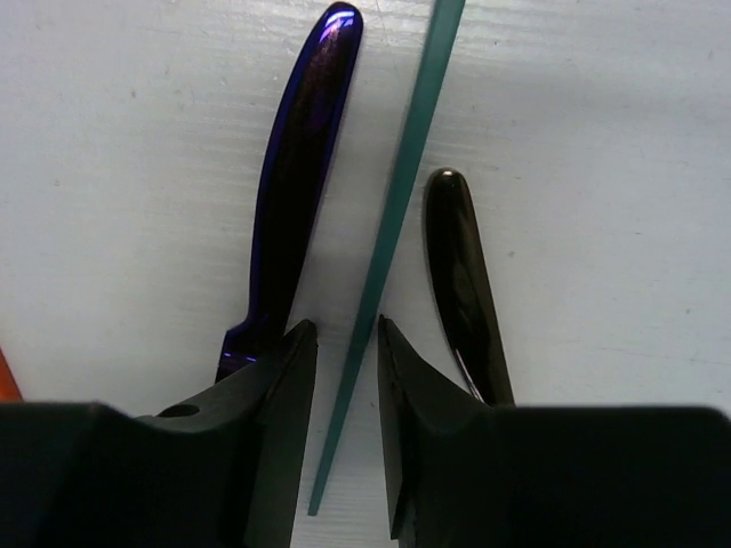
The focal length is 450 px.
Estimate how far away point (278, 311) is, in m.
0.144
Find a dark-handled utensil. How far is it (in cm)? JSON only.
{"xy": [457, 274], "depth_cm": 13.8}
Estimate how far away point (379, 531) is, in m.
0.190
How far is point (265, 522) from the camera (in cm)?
8.6
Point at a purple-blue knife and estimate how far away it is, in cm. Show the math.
Position in the image: (299, 171)
Opposite edges: (258, 185), (319, 201)
Size in the image = sqrt((319 - 258)**2 + (201 - 185)**2) = 63 px
Real size ~ 1.8 cm
Depth = focal length * real size / size in the image = 450 * 1.8 / 63 = 12.9 cm
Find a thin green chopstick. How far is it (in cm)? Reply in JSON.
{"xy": [394, 206], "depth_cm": 13.2}
